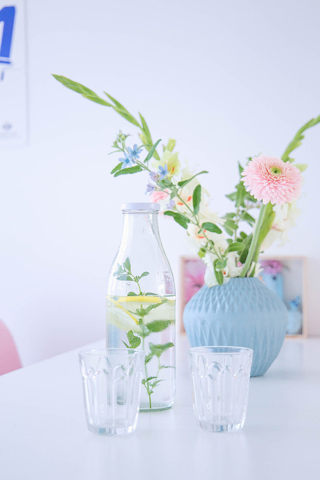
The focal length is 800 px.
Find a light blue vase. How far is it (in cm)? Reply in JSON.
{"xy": [239, 320], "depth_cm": 118.9}
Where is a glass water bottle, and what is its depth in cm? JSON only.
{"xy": [143, 303], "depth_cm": 97.3}
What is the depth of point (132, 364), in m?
0.880
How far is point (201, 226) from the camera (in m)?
1.197
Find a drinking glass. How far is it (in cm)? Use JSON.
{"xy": [111, 388], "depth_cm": 87.7}
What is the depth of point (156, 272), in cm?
99.3
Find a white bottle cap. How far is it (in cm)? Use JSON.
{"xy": [141, 206], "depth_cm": 99.5}
